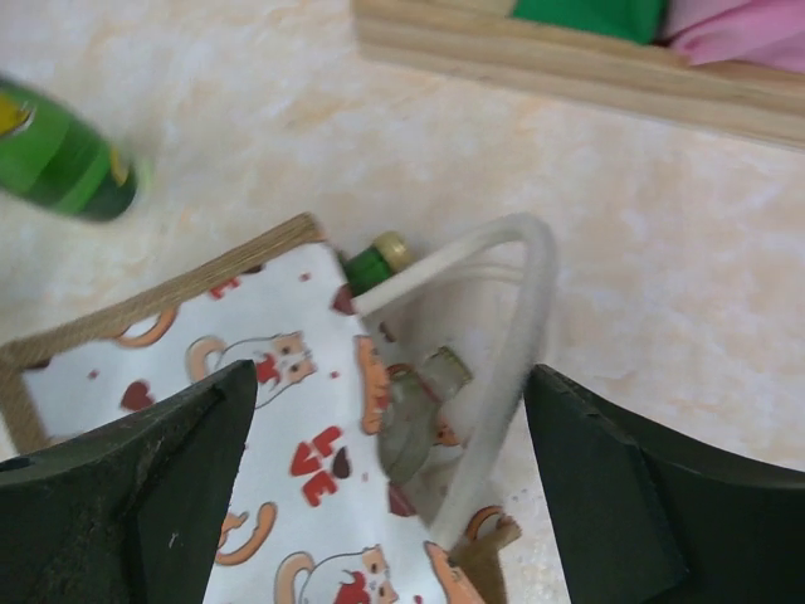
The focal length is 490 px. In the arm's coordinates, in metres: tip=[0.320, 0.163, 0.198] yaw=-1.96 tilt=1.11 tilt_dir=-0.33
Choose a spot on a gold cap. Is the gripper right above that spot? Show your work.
Gold cap: pixel (393, 248)
Where the gripper would land: (422, 400)
Offset right in the image ≈ -0.015 m
Offset up in the image ≈ 0.090 m
Image right, in the arm's axes = (cos(yaw), sin(yaw)) = (cos(-1.96), sin(-1.96)) = (-0.379, -0.925)
Image up, in the arm's axes = (-sin(yaw), cos(yaw)) = (0.925, -0.379)
Move = offset right × image right + offset up × image up = -0.015 × (-0.379, -0.925) + 0.090 × (0.925, -0.379) = (0.089, -0.020) m
New position = tip + move = (0.320, 0.163) + (0.089, -0.020) = (0.409, 0.143) m
Distance to move = √(0.089² + (-0.020)²) = 0.091 m
Lined up (within 0.02 m)? 0.091 ≥ 0.02, so no
